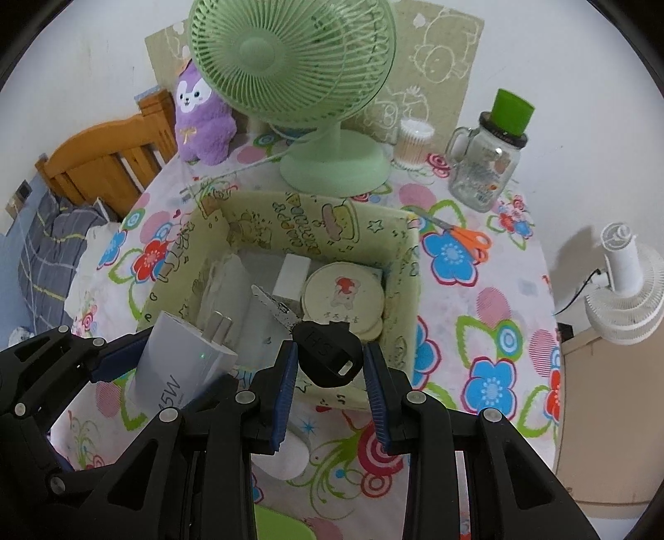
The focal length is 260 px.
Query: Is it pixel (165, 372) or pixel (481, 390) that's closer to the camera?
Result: Pixel (165, 372).
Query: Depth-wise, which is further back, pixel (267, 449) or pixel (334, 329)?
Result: Pixel (334, 329).
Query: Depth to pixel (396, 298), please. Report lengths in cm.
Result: About 18.6 centimetres.
